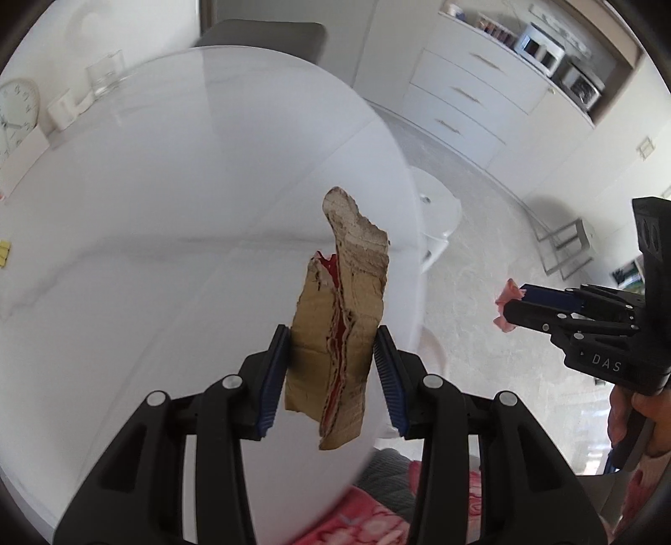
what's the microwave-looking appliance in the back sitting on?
it's sitting on top of the white cabinet with drawers.
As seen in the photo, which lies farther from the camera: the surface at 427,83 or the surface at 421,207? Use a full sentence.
Between the surface at 421,207 and the surface at 427,83, the one that lies farther from the camera is the surface at 427,83.
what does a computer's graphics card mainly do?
it handles the work of drawing images and video for the screen.
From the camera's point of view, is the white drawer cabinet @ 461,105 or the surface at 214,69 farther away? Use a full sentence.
Looking at the surface at 214,69 and the white drawer cabinet @ 461,105, the one further back is the white drawer cabinet @ 461,105.
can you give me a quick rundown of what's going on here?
a black gripper is holding a torn piece of brown cardboard with some red on it, above a big round white table with faint grey veins. on the right, a hand is holding another black gripper that has something small and pink in its tip. white cabinets with drawers and a few appliances are in the background.
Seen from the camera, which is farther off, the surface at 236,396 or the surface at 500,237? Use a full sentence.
Between the surface at 500,237 and the surface at 236,396, the one that lies farther from the camera is the surface at 500,237.
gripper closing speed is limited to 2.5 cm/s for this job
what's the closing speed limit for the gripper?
the gripper's closing speed is limited to 2.5 cm/s.
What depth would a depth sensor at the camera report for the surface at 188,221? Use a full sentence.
The camera's distance to the surface at 188,221 comes out to 273 mm.
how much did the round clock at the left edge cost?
i can't tell what the clock cost from a photo.
